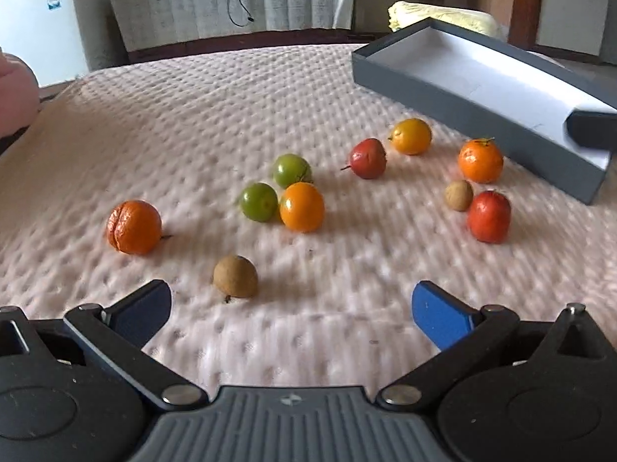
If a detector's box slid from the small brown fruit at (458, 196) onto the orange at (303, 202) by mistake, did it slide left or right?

left

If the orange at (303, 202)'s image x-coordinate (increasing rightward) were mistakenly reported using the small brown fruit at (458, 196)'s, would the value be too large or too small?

too large

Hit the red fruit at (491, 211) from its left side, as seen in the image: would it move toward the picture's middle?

no

